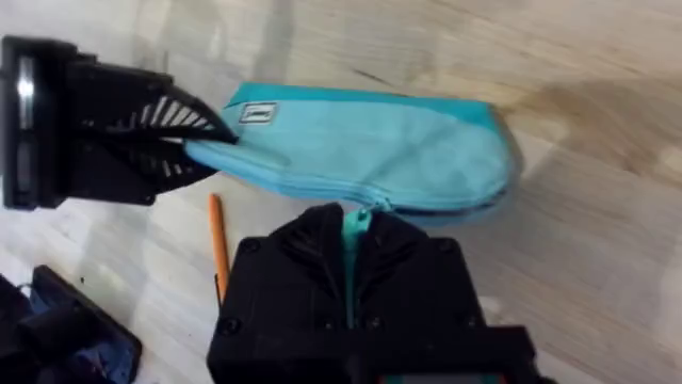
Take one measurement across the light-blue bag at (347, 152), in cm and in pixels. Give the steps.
Real size ≈ 18.2 cm
Edge pixels: (238, 143), (512, 166)
Size in pixels = √((512 - 238)² + (166 - 143)²) = 275 px
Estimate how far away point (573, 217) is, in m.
0.262
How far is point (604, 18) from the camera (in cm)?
24.1
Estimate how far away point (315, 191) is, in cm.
23.6
